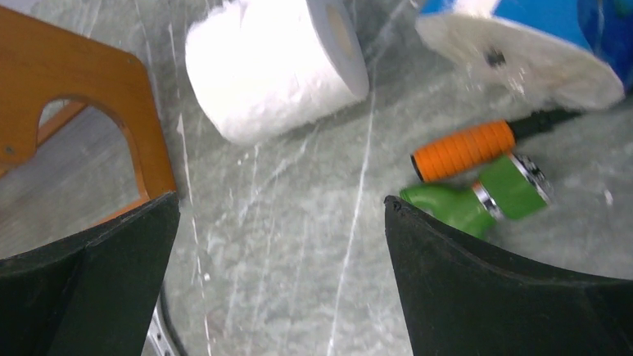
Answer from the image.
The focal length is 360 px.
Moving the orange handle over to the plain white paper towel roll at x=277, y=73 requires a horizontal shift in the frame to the left.
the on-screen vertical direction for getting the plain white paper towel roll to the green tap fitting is down
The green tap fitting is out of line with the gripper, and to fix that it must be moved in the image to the left.
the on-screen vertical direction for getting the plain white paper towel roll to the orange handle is down
